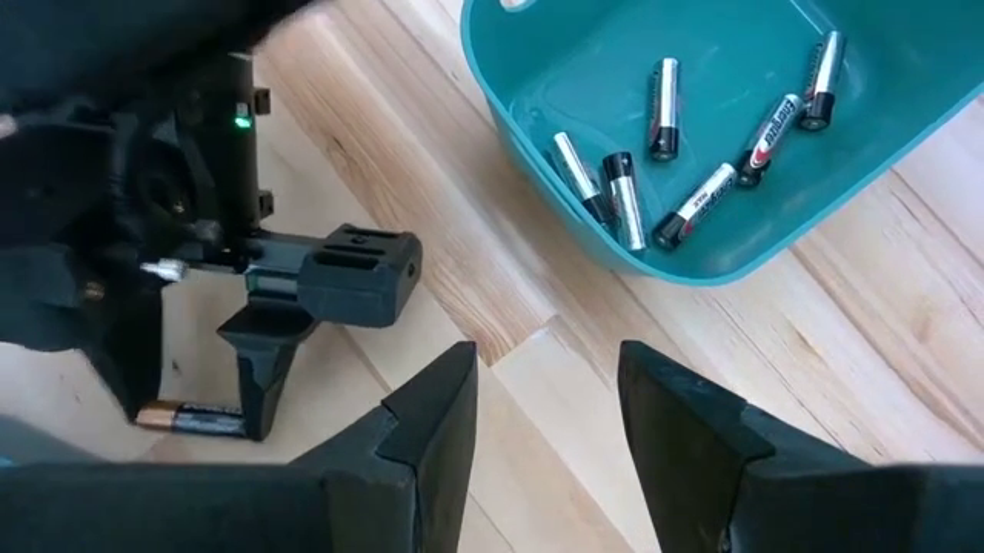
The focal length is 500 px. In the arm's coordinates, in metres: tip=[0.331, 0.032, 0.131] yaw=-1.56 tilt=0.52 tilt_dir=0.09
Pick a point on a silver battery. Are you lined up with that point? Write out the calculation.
Silver battery: at (586, 186)
Where the gripper would land: (534, 361)
Offset right in the image ~ 0.026 m
Offset up in the image ~ 0.086 m
Image right, in the arm's axes = (cos(yaw), sin(yaw)) = (cos(-1.56), sin(-1.56)) = (0.011, -1.000)
Image up, in the arm's axes = (-sin(yaw), cos(yaw)) = (1.000, 0.011)
Move = offset right * image right + offset up * image up = 0.026 * (0.011, -1.000) + 0.086 * (1.000, 0.011) = (0.086, -0.025) m
Target = tip + move = (0.331, 0.032) + (0.086, -0.025) = (0.417, 0.007) m
Distance to move = sqrt(0.086**2 + (-0.025)**2) = 0.090 m
Lined up (within 0.02 m)? 0.090 >= 0.02, so no
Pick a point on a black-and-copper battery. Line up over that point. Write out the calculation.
Black-and-copper battery: at (827, 56)
Where the gripper would land: (534, 361)
Offset right in the image ~ 0.151 m
Offset up in the image ~ 0.153 m
Image right, in the arm's axes = (cos(yaw), sin(yaw)) = (cos(-1.56), sin(-1.56)) = (0.011, -1.000)
Image up, in the arm's axes = (-sin(yaw), cos(yaw)) = (1.000, 0.011)
Move = offset right * image right + offset up * image up = 0.151 * (0.011, -1.000) + 0.153 * (1.000, 0.011) = (0.155, -0.149) m
Target = tip + move = (0.331, 0.032) + (0.155, -0.149) = (0.486, -0.117) m
Distance to move = sqrt(0.155**2 + (-0.149)**2) = 0.215 m
Lined up already (within 0.02 m)? 0.215 >= 0.02, so no
